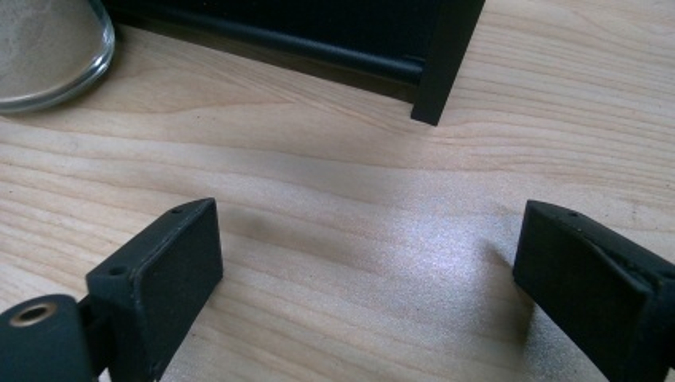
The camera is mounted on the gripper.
Distance of pixel [438, 349] from the lens? [centimetres]
About 12.4 cm
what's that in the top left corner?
It's the rounded end of a clear glass, like a jar or tumbler, partly out of frame.
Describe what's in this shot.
Two dark gripper fingers are open over a pale wood-grain surface, with part of a round clear glass item and a black straight-edged object along the top edge.
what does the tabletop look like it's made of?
Light wood or wood laminate
Say the depth of pixel [300, 29]. [centimetres]
About 16.8 cm
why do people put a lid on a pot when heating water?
A lid traps heat and steam, so the water boils sooner.
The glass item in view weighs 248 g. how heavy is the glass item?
It weighs 248 g.
What's the depth to the spot located at [444, 54]? [centimetres]
About 13.9 cm
